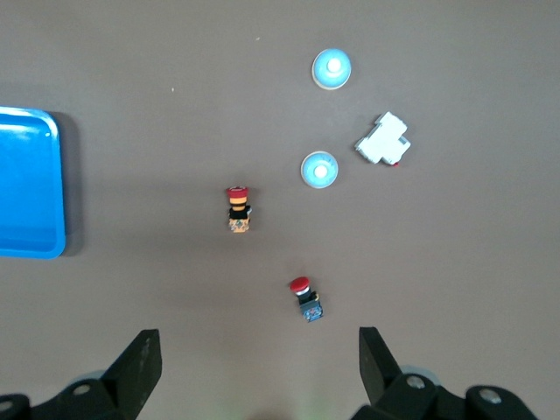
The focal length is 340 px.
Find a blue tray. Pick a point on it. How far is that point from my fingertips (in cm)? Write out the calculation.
Where the fingertips would meet: pixel (259, 334), depth ≈ 16.4 cm
Blue tray: pixel (31, 207), depth ≈ 62.1 cm
Ahead = object depth − fingertip depth = 62.1 − 16.4 = 45.7 cm
Right of the fingertips ≈ -45.2 cm
Down from the fingertips ≈ -6.6 cm
Straight-line distance = √(ahead² + right² + down²) = √(45.7² + (-45.2)² + (-6.6)²) = 64.6 cm
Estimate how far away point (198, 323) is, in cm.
66.7
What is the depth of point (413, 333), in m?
0.67
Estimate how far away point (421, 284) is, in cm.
64.4
